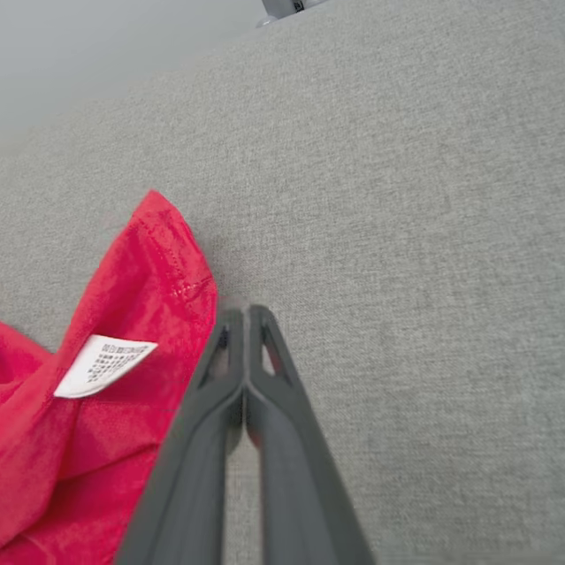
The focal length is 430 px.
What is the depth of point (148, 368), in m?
0.160
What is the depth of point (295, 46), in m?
0.284
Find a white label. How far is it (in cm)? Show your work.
Location: (109, 355)
Opposite edges: (54, 395), (126, 340)
Size in the image = √((126 - 54)² + (395 - 340)²) = 91 px
Real size ≈ 3.0 cm
Depth = focal length · real size / size in the image = 430 · 3.0 / 91 = 14.2 cm
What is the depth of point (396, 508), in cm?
13.1
